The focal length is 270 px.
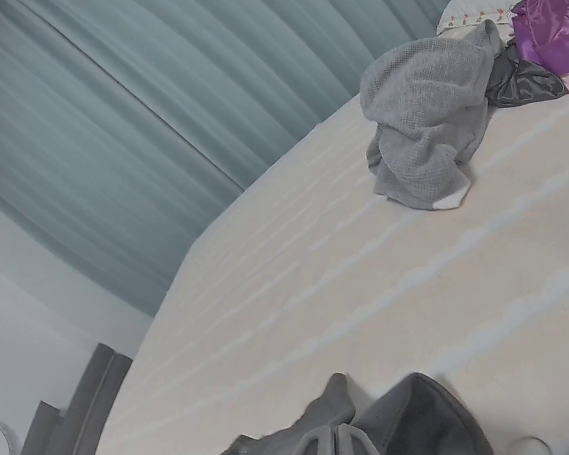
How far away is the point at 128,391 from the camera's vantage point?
0.69 m

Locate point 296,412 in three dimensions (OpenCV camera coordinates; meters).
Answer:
(0.006, 0.154, 0.195)

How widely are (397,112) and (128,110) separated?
64.39 inches

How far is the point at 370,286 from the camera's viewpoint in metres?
0.24

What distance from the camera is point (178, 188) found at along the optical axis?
1.68 m

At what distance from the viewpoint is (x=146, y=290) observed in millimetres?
2237

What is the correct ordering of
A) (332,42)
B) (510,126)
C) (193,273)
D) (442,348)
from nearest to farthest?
(442,348) → (510,126) → (193,273) → (332,42)

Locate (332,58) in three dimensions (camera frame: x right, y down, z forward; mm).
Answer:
(200, -816, 1231)

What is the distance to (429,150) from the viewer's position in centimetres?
22.4

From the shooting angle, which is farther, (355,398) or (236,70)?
(236,70)

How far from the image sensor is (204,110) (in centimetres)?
141.9

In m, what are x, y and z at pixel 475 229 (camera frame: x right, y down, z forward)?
(0.153, -0.005, 0.189)

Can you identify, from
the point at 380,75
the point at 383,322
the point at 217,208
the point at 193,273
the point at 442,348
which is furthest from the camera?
the point at 217,208

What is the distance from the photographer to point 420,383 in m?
0.12

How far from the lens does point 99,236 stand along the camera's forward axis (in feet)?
6.37

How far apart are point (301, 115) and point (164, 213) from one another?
1063 mm

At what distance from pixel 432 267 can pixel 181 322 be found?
638 mm

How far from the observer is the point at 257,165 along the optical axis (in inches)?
60.98

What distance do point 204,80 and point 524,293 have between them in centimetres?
154.9

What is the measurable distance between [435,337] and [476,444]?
0.08 m

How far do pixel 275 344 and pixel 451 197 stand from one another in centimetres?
23.9

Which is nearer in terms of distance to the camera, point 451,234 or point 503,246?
point 503,246

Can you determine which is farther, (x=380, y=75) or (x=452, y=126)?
(x=380, y=75)
